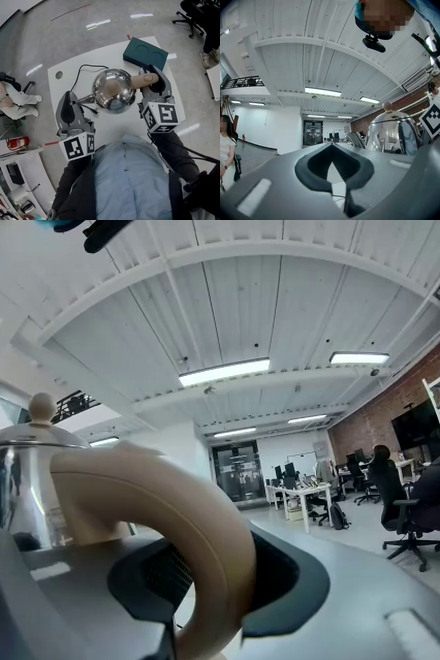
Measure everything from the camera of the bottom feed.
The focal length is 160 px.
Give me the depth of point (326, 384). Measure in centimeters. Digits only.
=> 311.6
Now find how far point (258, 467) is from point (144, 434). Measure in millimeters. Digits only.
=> 3490
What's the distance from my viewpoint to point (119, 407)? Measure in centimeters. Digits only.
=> 265.0
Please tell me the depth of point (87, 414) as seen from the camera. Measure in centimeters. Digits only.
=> 304.3
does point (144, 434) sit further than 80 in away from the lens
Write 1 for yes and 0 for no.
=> 1
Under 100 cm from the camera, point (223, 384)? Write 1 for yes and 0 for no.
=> 0
